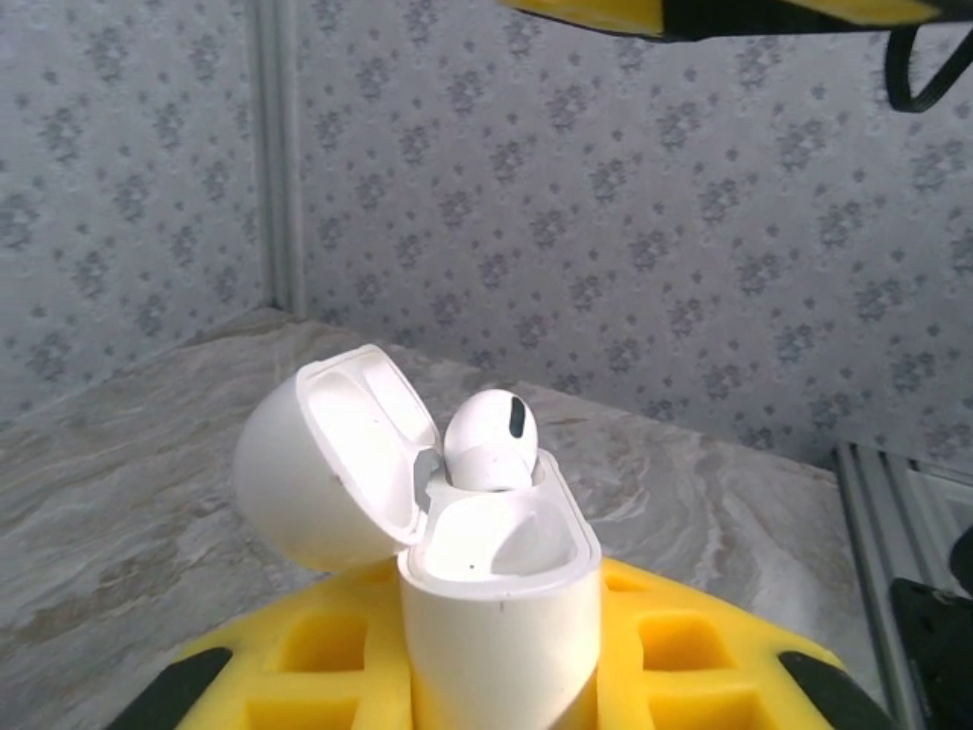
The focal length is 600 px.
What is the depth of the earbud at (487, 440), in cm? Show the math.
Physical size ~ 1.4 cm
Edges: (444, 440), (537, 440)
Size in the image = 537 - 444 = 93 px
Depth = focal length * physical size / size in the image = 600 * 1.4 / 93 = 9.0 cm
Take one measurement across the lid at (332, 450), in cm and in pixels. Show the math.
Physical size ~ 2.2 cm
Edges: (305, 367), (369, 561)
Size in the image = sqrt((369 - 305)**2 + (561 - 367)**2) = 204 px
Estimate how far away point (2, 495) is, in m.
0.446
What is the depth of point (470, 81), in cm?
64.9
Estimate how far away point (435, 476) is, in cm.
8.5
